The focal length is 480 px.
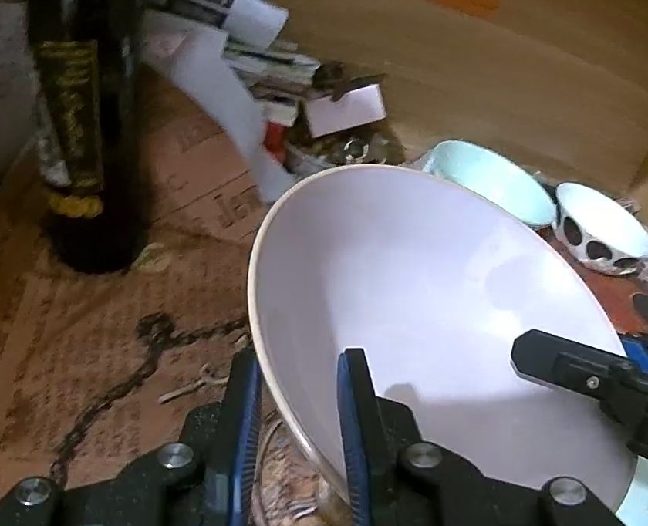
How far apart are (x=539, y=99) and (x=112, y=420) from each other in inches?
22.88

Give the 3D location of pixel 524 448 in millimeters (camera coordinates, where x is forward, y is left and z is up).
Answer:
(151, -73, -67)

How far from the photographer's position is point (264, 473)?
0.229 meters

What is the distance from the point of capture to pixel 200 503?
7.2 centimetres

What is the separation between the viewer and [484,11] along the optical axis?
464 mm

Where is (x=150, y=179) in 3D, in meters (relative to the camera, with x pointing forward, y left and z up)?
(0.342, 0.133, 0.064)

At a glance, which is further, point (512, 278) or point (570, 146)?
point (570, 146)

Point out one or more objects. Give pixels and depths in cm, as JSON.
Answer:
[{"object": "dark wine bottle", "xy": [86, 69], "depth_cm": 22.8}, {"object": "large pale pink bowl", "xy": [425, 300], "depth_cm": 18.0}, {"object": "newspaper-print cloth", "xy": [116, 362], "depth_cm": 26.0}, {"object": "wooden back wall", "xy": [534, 69], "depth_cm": 51.3}]

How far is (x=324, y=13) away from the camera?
0.454 m

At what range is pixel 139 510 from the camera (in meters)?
0.063

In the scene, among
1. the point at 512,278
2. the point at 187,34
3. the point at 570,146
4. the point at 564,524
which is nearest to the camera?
the point at 564,524

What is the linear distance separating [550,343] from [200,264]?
0.258 m

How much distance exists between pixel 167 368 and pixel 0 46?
0.259 metres

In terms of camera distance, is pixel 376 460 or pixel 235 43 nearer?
pixel 376 460

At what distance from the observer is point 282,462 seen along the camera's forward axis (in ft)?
0.776

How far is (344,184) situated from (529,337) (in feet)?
0.296

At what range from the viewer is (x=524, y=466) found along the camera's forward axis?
0.144 m

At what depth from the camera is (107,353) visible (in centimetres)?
26.3
